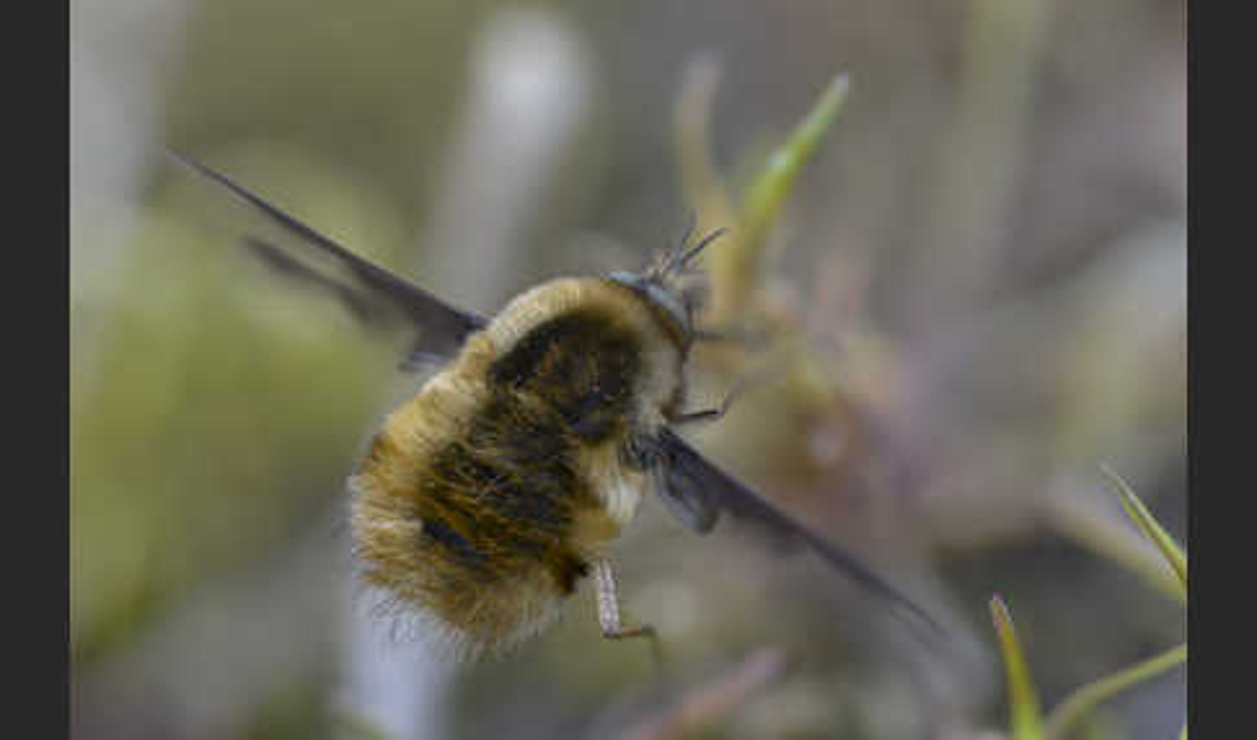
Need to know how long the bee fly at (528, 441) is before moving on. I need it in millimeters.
It measures roughly 25 mm.
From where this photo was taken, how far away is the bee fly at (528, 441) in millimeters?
Close to 54 mm.
